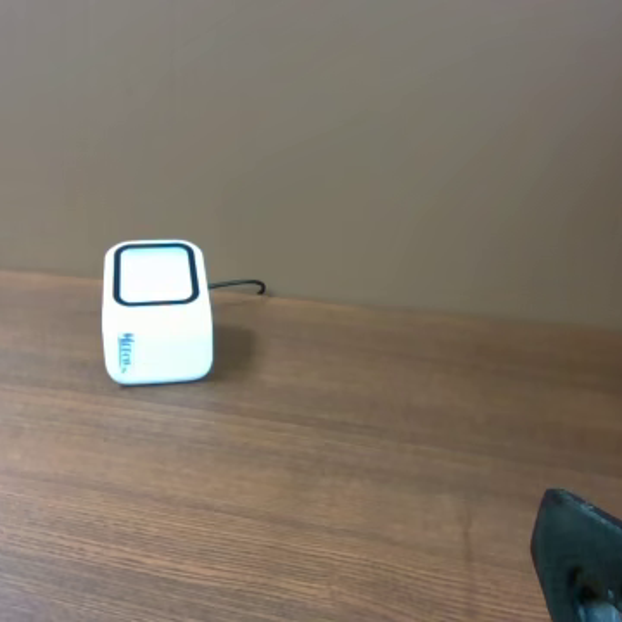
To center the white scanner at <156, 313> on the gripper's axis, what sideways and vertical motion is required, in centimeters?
Move 9.0 cm to the left and 12.2 cm down.
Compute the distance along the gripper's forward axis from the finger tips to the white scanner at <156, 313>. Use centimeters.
It's 34.3 cm.
